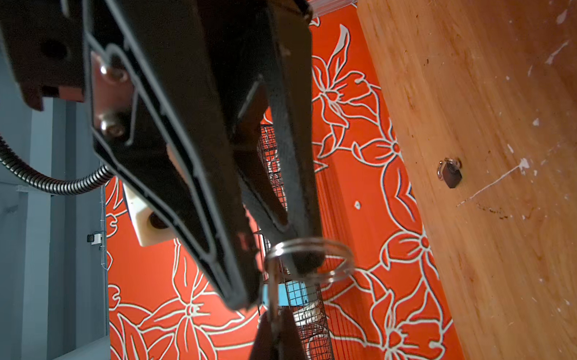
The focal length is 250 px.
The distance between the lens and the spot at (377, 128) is 0.689 m.
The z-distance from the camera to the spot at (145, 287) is 0.736 m.
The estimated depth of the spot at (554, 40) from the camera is 0.203 m.
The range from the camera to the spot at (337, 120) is 0.718 m.
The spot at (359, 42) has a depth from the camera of 0.739 m.
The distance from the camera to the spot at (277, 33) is 0.079 m.
